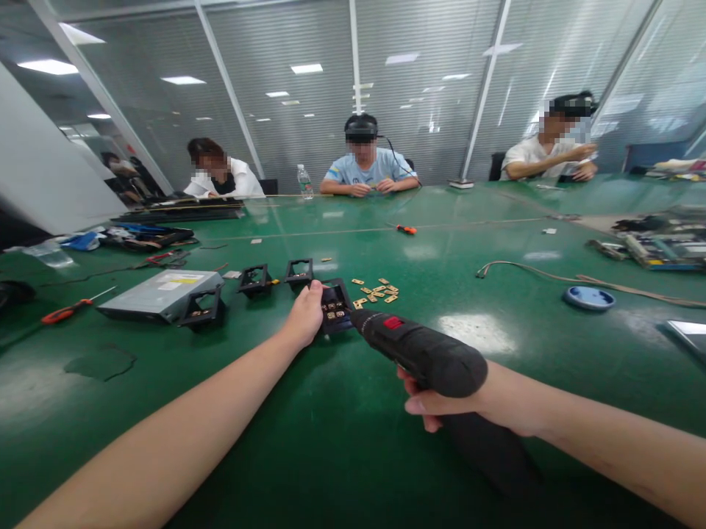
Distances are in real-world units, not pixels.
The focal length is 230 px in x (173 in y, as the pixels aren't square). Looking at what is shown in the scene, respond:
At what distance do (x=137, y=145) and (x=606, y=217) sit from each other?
3848 millimetres

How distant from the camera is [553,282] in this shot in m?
0.484

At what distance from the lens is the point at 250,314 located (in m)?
0.461

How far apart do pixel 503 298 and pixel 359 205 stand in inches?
46.01

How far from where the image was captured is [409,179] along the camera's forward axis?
1500 millimetres

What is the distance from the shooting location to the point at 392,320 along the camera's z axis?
213 millimetres

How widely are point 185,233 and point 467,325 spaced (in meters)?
1.026

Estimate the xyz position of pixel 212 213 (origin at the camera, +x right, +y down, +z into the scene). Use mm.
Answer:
(-678, -324, 1112)

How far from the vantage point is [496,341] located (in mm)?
343

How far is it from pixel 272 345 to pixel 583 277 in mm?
621

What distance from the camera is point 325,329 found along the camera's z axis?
1.187 feet

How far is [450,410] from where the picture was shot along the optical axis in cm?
17.1

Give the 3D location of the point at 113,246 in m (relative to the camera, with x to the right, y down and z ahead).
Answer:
(-0.918, -0.093, 0.867)

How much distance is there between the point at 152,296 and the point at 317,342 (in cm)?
38.4

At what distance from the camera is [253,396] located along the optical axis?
0.252 meters

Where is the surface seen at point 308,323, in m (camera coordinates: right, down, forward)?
(-0.066, 0.115, 0.331)

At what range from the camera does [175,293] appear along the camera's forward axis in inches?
18.69

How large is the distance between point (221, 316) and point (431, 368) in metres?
0.435
